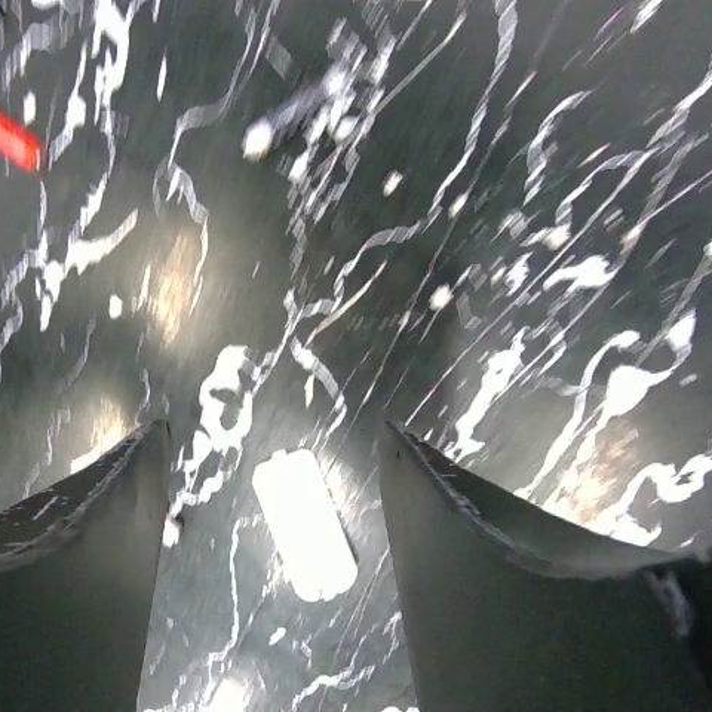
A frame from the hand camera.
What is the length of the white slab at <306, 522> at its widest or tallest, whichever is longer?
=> 70 millimetres.
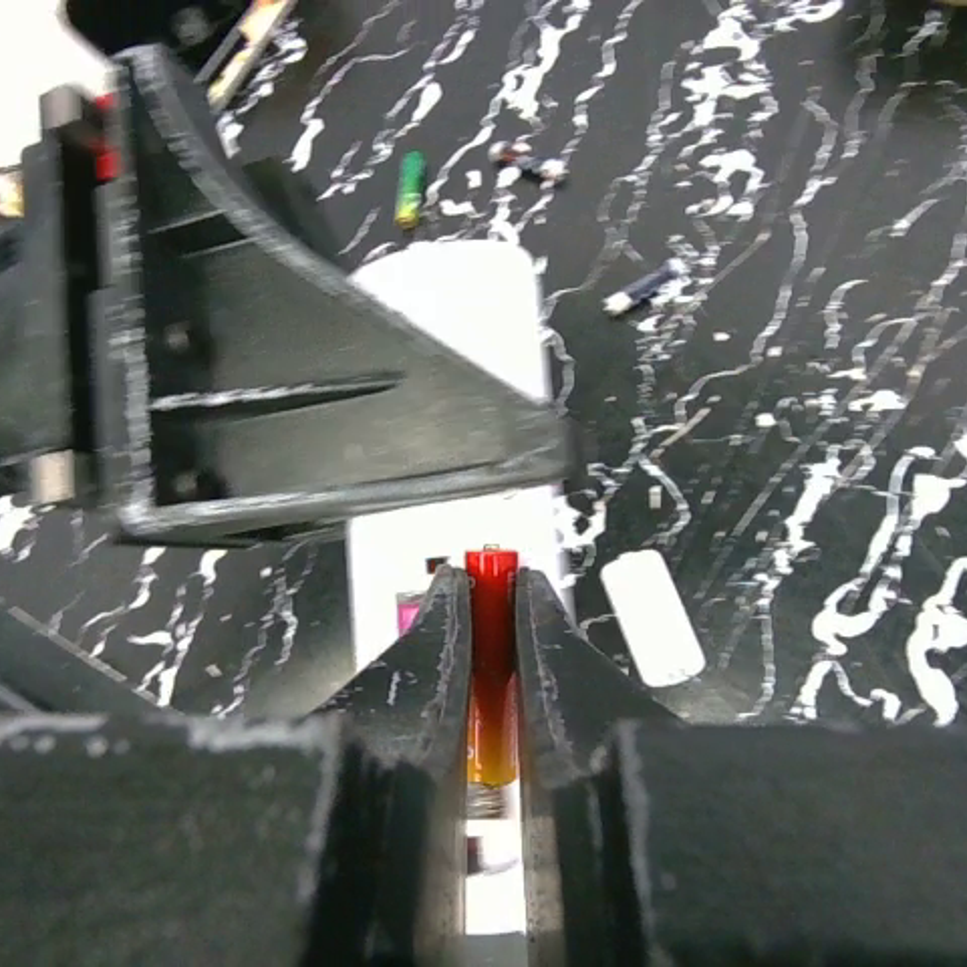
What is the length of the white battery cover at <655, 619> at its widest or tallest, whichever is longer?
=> 64 millimetres.
